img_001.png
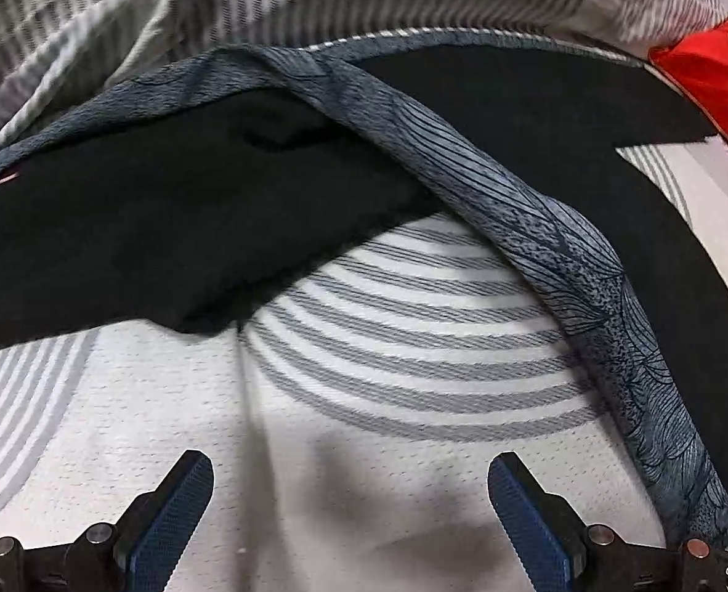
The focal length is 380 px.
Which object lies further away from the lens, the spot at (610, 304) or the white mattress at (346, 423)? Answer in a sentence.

The white mattress at (346, 423) sits farther back.

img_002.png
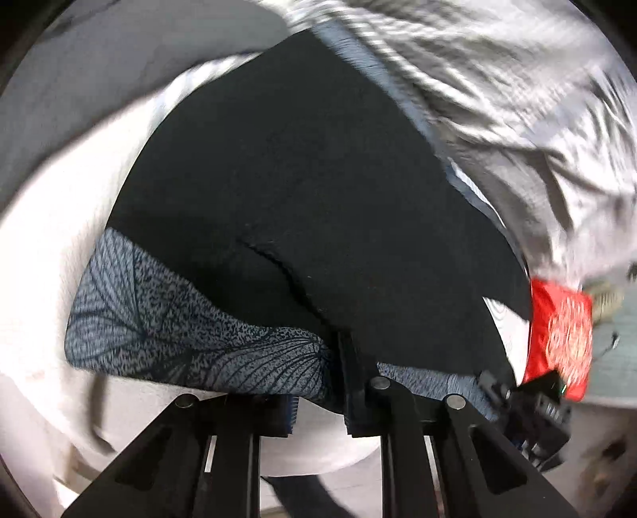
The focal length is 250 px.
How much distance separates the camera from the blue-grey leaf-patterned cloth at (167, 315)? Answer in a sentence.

I'd estimate 9.9 centimeters.

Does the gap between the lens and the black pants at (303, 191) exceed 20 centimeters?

no

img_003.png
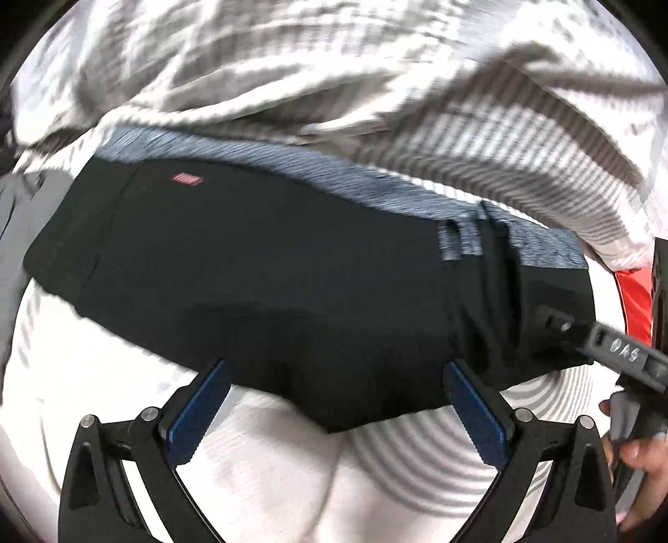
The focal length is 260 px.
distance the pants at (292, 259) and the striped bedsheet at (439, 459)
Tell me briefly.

Estimated: 20.6 centimeters.

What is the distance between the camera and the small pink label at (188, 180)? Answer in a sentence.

The small pink label at (188, 180) sits about 17.9 centimeters away.

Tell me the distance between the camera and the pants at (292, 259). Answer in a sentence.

I'd say 18.5 centimeters.

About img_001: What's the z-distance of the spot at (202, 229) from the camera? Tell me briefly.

Depth: 18.9 centimeters.

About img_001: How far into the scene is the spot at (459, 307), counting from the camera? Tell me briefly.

18.2 centimeters from the camera.

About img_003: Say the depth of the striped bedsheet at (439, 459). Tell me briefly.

About 16.8 centimeters.

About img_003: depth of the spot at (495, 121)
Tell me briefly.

17.3 centimeters, roughly.

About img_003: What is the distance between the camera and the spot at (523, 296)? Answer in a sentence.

The spot at (523, 296) sits about 20.5 centimeters away.

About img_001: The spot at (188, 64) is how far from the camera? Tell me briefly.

Somewhere near 20.7 centimeters.

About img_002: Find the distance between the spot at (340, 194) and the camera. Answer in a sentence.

The spot at (340, 194) sits about 16.2 centimeters away.

